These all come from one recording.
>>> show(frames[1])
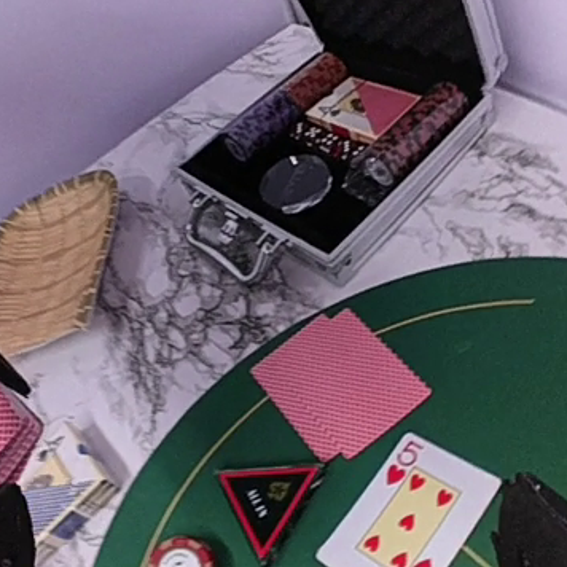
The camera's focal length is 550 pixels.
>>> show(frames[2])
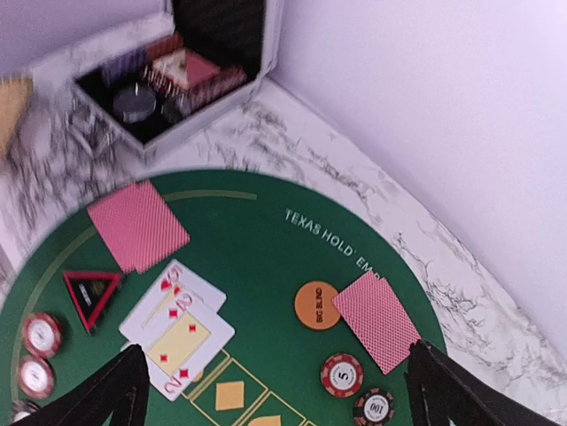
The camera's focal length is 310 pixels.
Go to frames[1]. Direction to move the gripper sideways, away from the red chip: right.
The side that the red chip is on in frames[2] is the left.
